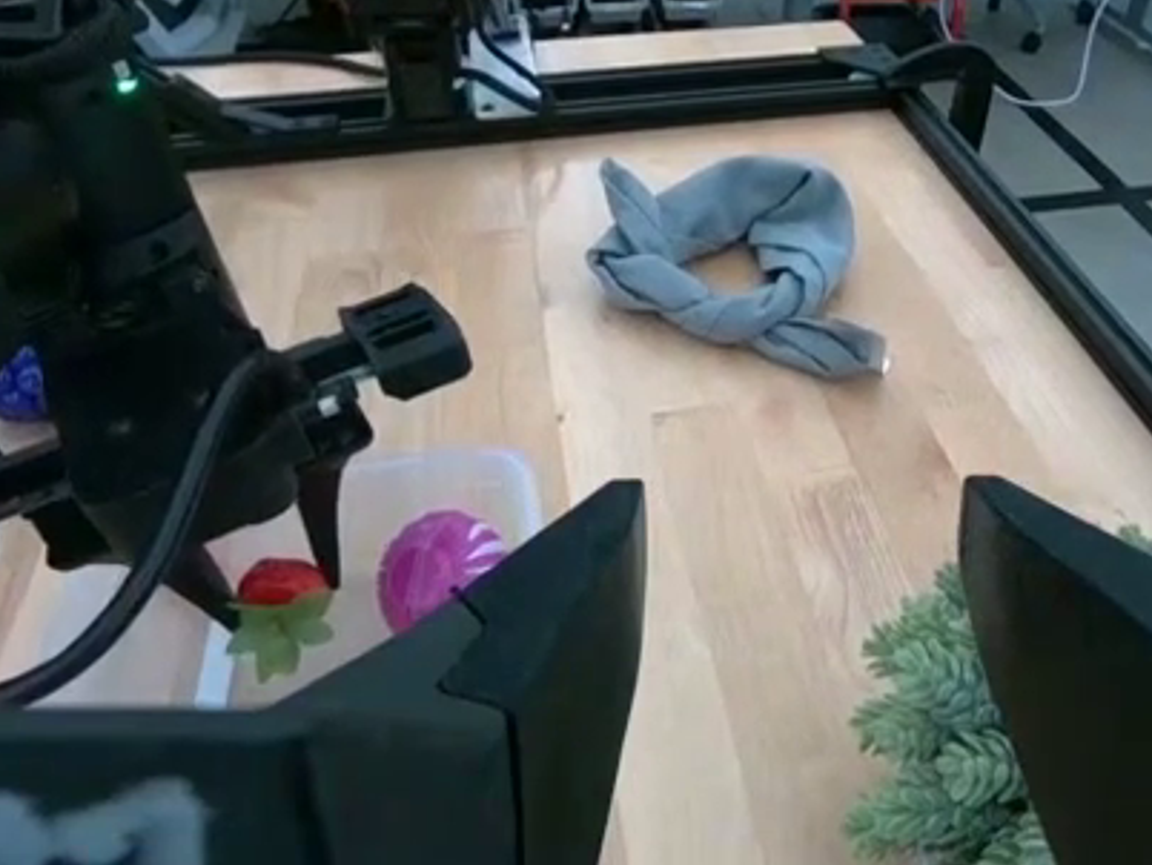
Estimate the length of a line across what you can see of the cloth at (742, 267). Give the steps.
Physical size ≈ 14.9 cm
Opposite edges: (591, 267), (846, 267)
Size in the image = 846 - 591 = 255 px
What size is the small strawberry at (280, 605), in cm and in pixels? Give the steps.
Physical size ≈ 4.1 cm
Opposite edges: (280, 559), (280, 674)
Size in the image = 674 - 559 = 115 px
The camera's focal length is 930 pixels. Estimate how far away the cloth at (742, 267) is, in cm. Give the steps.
Depth = focal length · physical size / size in the image = 930 · 14.9 / 255 = 54.3 cm
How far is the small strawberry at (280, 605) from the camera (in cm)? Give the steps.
Depth = focal length · physical size / size in the image = 930 · 4.1 / 115 = 33.2 cm
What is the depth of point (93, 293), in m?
0.25
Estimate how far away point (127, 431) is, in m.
0.25
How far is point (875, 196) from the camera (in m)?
0.66
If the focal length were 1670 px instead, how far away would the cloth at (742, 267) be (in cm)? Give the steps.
Depth = focal length · physical size / size in the image = 1670 · 14.9 / 255 = 97.6 cm
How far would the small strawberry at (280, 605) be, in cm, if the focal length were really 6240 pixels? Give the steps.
Depth = focal length · physical size / size in the image = 6240 · 4.1 / 115 = 222.5 cm
